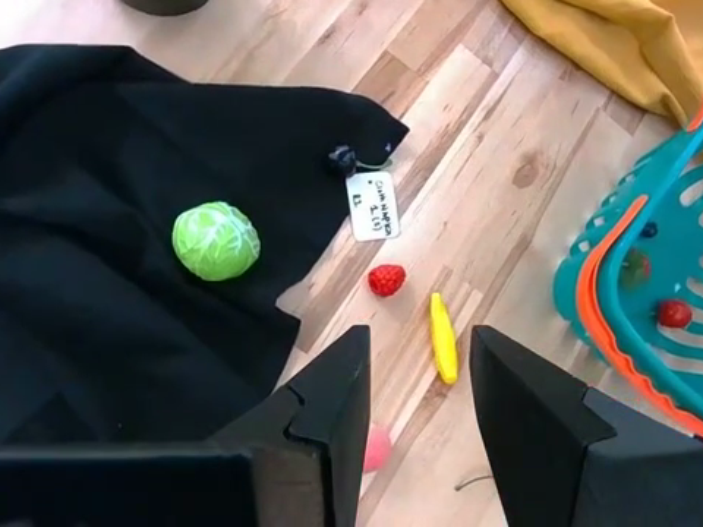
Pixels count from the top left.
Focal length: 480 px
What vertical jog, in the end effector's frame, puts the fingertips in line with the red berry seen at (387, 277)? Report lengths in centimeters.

down: 6.6 cm

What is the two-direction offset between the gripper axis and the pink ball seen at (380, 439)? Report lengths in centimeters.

left: 1.4 cm, down: 16.5 cm

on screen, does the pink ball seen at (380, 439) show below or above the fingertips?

below

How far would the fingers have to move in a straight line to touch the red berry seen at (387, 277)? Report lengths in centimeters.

roughly 22.8 cm

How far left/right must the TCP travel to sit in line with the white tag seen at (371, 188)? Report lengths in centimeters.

left: 2.2 cm

